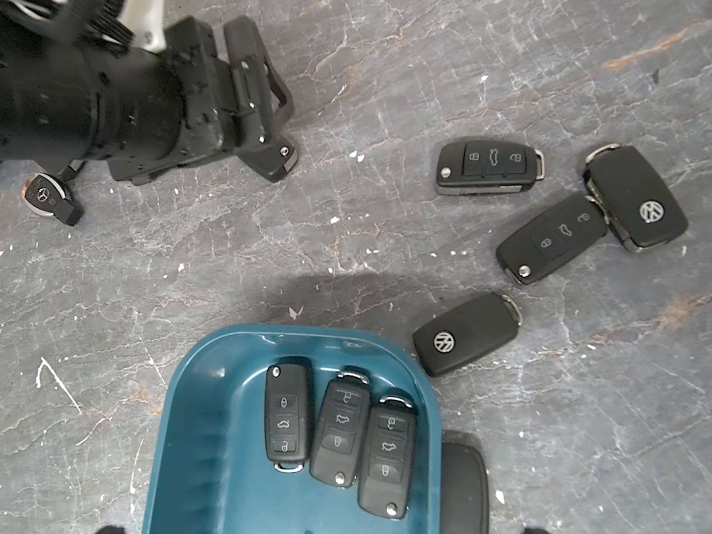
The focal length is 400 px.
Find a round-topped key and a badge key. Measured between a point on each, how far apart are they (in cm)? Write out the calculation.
Round-topped key: at (51, 198), depth ~ 38.1 cm
Badge key: at (465, 332), depth ~ 26.0 cm
Gap in the image plane ~ 36.8 cm
Depth gap = 38.1 - 26.0 = 12.1 cm
Total distance = sqrt(gap in the image plane**2 + depth gap**2) = sqrt(36.8**2 + 12.1**2) = 38.7 cm
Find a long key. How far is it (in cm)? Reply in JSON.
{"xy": [460, 503], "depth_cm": 24.0}
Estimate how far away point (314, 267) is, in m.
0.313
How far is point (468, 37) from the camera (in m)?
0.315
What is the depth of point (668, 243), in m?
0.253
